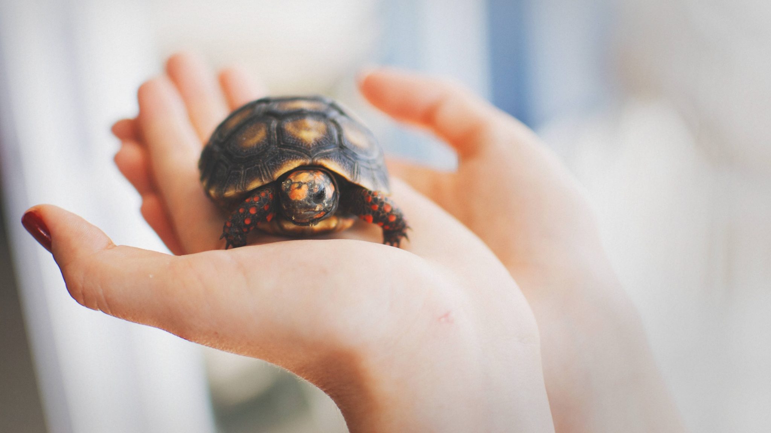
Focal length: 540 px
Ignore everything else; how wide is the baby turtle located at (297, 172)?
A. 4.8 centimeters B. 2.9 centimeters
A.
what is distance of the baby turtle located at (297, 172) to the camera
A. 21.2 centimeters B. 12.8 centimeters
B.
